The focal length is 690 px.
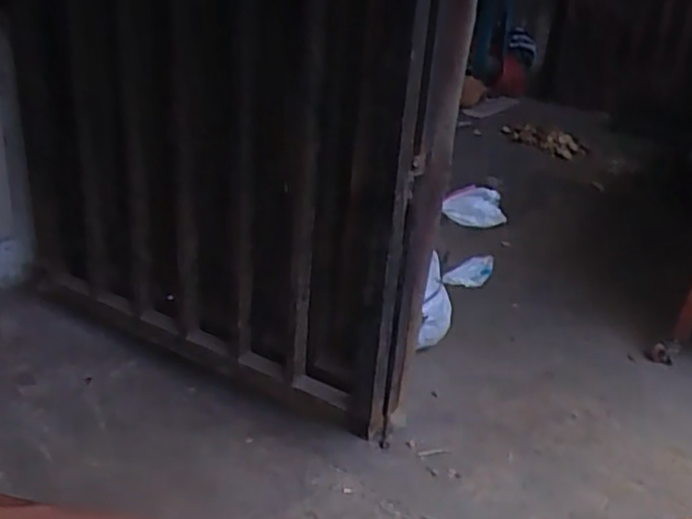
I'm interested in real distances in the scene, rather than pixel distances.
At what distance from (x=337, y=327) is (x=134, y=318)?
0.326 metres

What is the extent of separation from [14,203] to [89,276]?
0.170 m

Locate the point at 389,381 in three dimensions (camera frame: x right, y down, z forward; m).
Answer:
(0.056, 0.158, 0.888)

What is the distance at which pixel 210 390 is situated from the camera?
105.6 cm

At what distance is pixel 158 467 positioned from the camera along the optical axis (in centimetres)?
91.9

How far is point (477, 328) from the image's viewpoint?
133.8 cm

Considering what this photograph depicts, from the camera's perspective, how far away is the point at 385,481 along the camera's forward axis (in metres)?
0.952

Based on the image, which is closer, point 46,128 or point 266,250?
point 266,250

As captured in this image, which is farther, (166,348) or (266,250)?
(166,348)

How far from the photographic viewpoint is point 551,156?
92.19 inches

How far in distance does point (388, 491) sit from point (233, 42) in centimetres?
63.6

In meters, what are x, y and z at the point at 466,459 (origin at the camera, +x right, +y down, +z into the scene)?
(0.176, 0.293, 1.004)

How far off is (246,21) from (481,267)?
0.597 meters

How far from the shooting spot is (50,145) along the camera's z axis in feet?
3.501

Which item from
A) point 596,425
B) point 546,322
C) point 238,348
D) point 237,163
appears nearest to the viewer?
point 237,163

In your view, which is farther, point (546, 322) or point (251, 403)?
point (546, 322)

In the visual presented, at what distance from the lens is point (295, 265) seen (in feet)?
2.898

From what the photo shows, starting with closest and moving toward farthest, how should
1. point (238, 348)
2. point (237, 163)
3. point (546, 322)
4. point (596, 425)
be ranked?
point (237, 163) < point (238, 348) < point (596, 425) < point (546, 322)

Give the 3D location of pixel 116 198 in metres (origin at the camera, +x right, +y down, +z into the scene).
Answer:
(-0.353, -0.094, 1.056)

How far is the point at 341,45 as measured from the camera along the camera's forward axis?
2.611 feet

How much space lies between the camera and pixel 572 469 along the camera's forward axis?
1036mm

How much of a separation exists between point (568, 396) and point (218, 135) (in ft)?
2.412

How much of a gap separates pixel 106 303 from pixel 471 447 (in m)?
0.608
